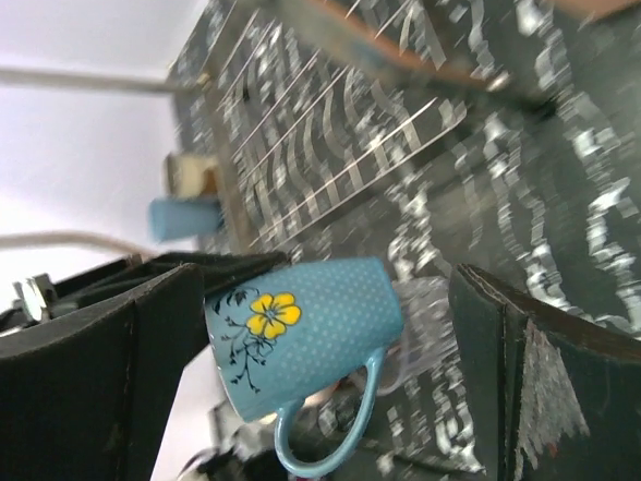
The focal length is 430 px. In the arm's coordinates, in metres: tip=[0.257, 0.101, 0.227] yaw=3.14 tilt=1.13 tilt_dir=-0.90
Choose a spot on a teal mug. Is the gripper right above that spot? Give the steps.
Teal mug: at (306, 323)
Spot straight below the gripper: (589, 230)
Error right in the image ≈ -0.067 m
Error up in the image ≈ -0.044 m
Image right, in the arm's axes = (cos(yaw), sin(yaw)) = (cos(3.14), sin(3.14)) = (-1.000, 0.002)
Image up, in the arm's axes = (-sin(yaw), cos(yaw)) = (-0.002, -1.000)
Move = error right × image right + error up × image up = -0.067 × (-1.000, 0.002) + (-0.044) × (-0.002, -1.000) = (0.067, 0.044) m
Target = tip + move = (0.257, 0.101) + (0.067, 0.044) = (0.324, 0.145) m
Distance to move = √(0.067² + 0.044²) = 0.080 m
Lined up (within 0.02 m)? 0.080 ≥ 0.02, so no
